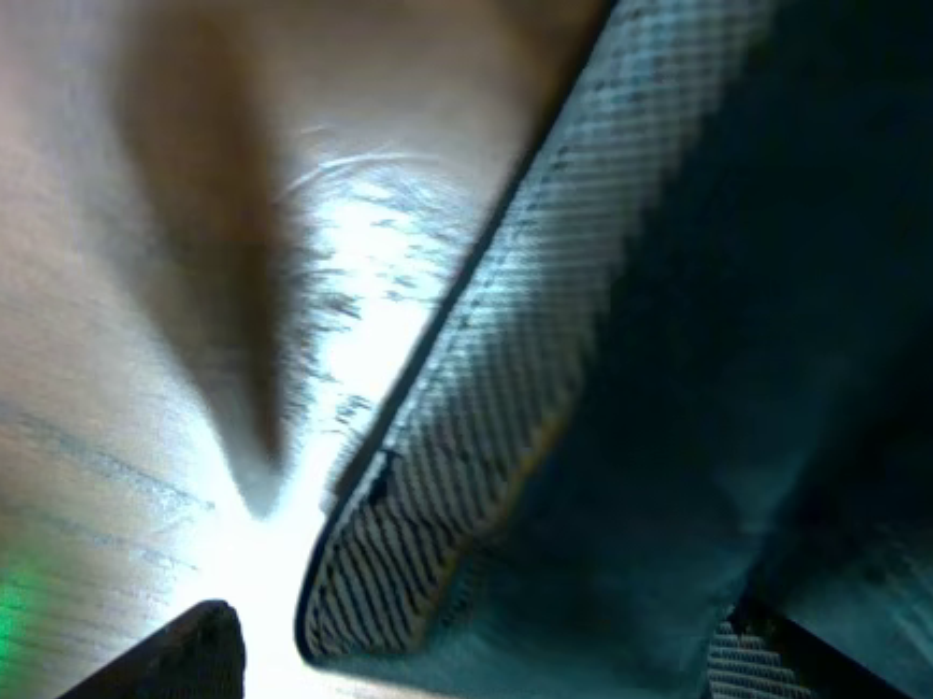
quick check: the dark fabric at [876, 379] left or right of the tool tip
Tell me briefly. In this image, the dark fabric at [876, 379] sits on the gripper's right.
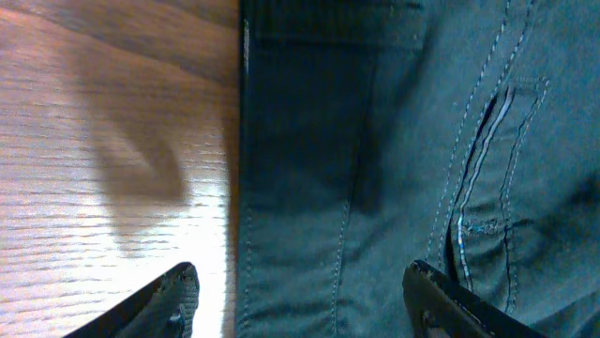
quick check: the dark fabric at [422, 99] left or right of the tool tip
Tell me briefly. In this image, the dark fabric at [422, 99] sits on the gripper's right.
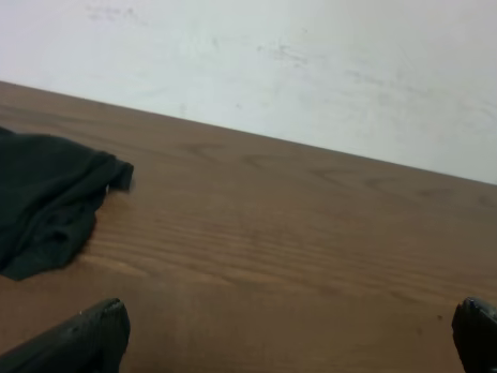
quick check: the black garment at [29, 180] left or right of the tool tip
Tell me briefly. In this image, the black garment at [29, 180] sits on the gripper's left.
